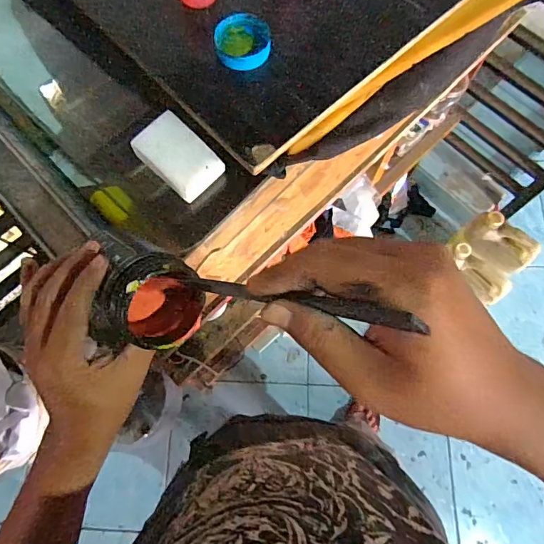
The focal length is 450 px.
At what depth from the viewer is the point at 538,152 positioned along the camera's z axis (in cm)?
123.2

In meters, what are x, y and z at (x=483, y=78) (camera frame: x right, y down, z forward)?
(0.588, -0.543, 1.252)

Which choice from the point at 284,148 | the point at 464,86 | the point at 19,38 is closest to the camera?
the point at 284,148

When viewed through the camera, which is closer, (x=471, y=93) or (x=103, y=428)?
(x=103, y=428)

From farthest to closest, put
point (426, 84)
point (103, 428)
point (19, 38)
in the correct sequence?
point (19, 38), point (426, 84), point (103, 428)

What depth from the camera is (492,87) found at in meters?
1.237

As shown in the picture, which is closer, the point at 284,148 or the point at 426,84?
the point at 284,148

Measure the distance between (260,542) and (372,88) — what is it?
1.463 feet

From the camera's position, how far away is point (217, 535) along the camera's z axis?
1.019 feet

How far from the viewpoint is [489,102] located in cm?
126.8

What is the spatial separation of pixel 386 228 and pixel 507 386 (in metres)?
1.284

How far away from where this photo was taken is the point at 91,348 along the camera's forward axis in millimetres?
293

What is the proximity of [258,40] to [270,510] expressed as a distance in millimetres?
447

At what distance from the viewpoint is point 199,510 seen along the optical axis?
34.8 centimetres

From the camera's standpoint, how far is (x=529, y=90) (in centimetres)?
117.3

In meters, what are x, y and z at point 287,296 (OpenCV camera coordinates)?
(0.006, 0.010, 0.198)

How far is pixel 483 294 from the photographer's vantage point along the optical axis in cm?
120.3

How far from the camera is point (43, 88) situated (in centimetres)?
67.4

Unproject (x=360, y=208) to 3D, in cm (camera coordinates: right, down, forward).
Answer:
(21.2, -15.6, 109.4)

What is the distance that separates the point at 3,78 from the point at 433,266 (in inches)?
27.89

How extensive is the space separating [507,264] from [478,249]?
80 millimetres

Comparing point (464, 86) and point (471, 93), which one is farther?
point (471, 93)

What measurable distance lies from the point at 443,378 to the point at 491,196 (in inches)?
54.85
